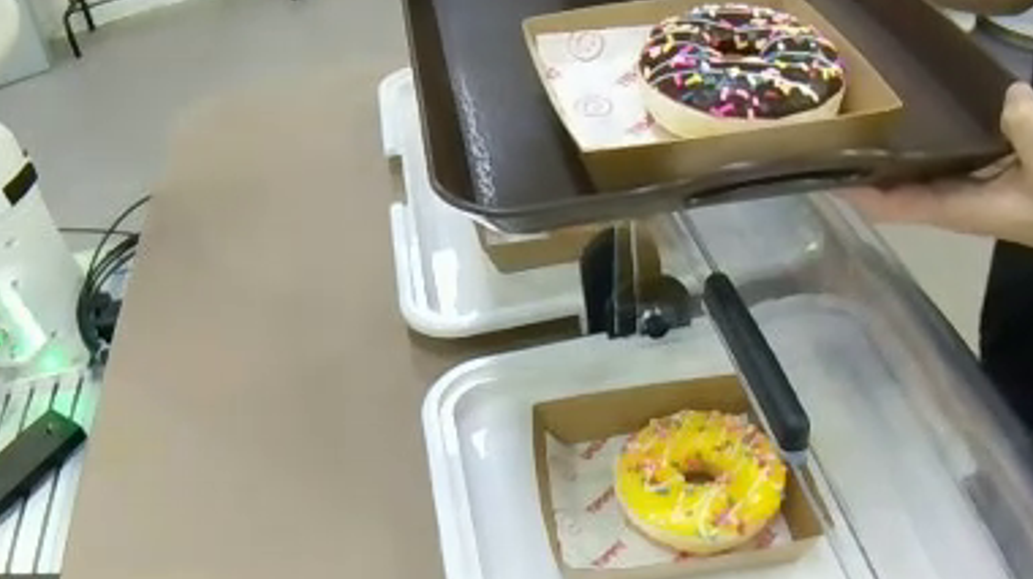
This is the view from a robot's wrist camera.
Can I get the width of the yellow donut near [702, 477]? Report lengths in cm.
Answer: ~9.3 centimetres.
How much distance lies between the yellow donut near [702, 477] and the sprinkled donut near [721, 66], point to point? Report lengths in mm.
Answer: ~226 millimetres.
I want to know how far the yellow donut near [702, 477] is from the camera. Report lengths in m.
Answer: ~0.536 metres.
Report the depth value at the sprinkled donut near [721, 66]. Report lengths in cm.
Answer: ~41.4 centimetres.
